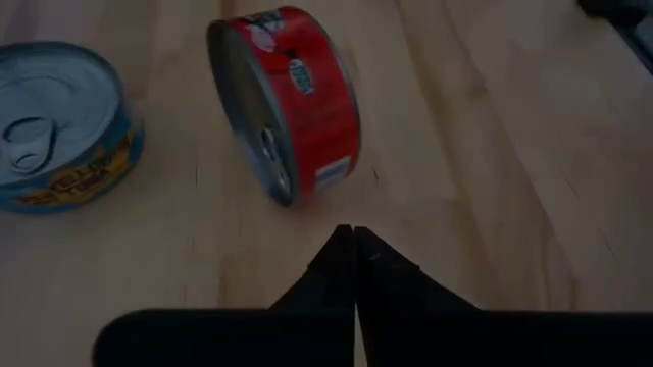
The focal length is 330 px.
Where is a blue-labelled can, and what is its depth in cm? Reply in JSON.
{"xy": [56, 122], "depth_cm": 15.4}
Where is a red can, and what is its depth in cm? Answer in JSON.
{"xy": [291, 102], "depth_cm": 12.0}
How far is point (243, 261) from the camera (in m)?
0.164
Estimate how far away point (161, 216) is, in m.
0.170
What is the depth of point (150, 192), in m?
0.175
